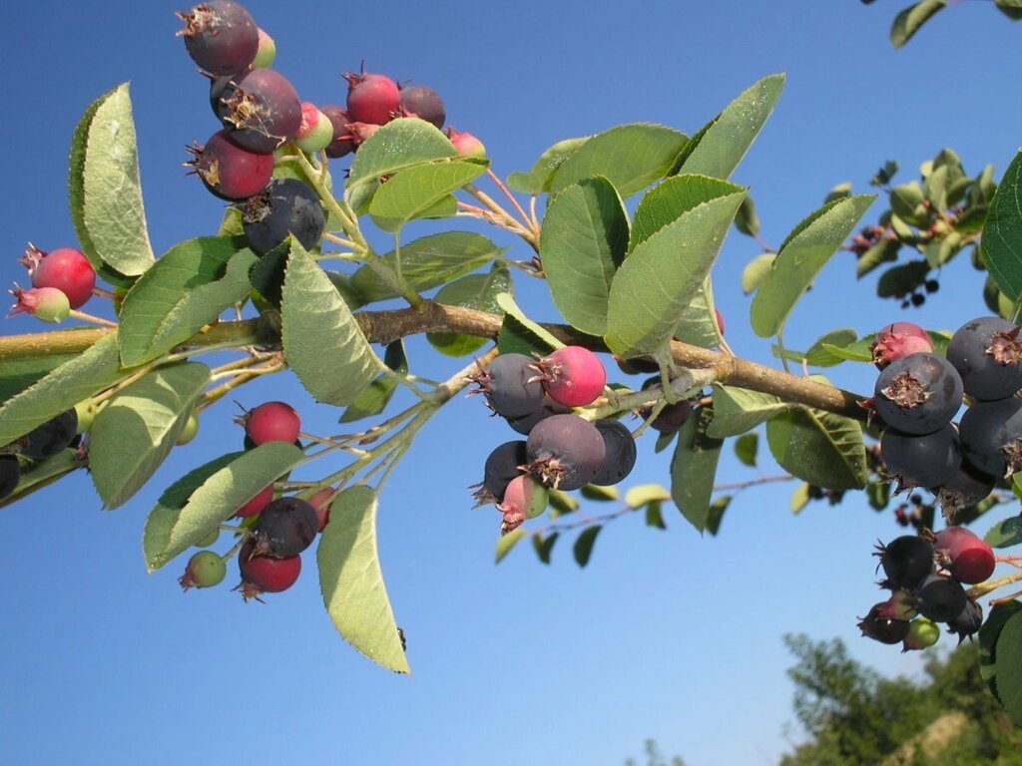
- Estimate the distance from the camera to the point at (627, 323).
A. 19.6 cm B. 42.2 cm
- A.
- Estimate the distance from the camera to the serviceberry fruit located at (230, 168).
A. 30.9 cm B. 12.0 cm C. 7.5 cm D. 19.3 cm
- D.
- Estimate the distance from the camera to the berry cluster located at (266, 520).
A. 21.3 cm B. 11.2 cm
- A.
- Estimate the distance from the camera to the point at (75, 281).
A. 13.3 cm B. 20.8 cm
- B.
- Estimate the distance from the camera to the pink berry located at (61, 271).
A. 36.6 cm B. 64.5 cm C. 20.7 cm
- C.
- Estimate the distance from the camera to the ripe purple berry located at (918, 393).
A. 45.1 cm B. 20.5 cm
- B.
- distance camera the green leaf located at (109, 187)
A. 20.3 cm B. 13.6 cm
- A.
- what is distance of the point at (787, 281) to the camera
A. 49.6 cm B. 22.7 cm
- B.
